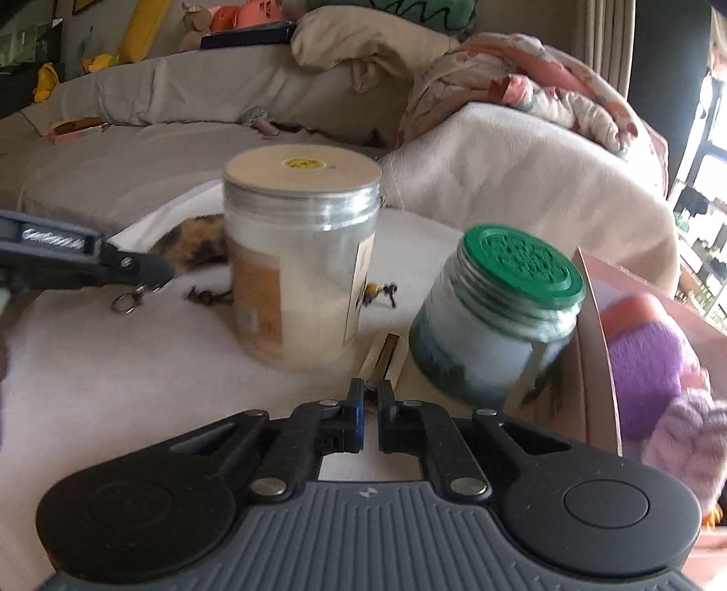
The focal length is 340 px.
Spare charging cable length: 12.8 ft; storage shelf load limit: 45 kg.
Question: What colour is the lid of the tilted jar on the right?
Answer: The lid is green.

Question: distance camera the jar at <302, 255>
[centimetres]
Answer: It's 13.1 cm away.

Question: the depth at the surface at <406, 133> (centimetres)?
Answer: About 58.9 cm.

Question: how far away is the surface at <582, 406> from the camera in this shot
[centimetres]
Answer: The depth is 12.1 cm.

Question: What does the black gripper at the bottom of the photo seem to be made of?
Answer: Mostly black plastic

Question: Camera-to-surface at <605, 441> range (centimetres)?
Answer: Looks like 9.5 cm.

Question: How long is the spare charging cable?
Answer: The spare charging cable is 12.8 ft long.

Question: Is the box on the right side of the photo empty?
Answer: No, there are soft-looking items in it, including something purple.

